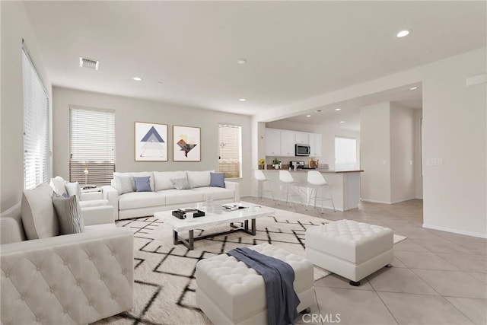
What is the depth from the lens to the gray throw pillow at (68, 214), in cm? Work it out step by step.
Opposite edges: (64, 195), (73, 234)
True span across the view ≈ 33.1 cm
Apparent span = √((73 - 64)² + (234 - 195)²) = 40 px
Focal length ≈ 240 px
Depth = focal length · true span / apparent span = 240 · 33.1 / 40 = 198.6 cm
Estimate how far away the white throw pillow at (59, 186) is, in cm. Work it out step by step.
Opposite edges: (58, 176), (58, 194)
True span across the view ≈ 23.4 cm
Apparent span = 194 - 176 = 18 px
Depth = focal length · true span / apparent span = 240 · 23.4 / 18 = 312.0 cm
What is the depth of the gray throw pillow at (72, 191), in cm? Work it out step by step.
Opposite edges: (78, 183), (78, 201)
True span across the view ≈ 25.1 cm
Apparent span = 201 - 183 = 18 px
Depth = focal length · true span / apparent span = 240 · 25.1 / 18 = 334.7 cm
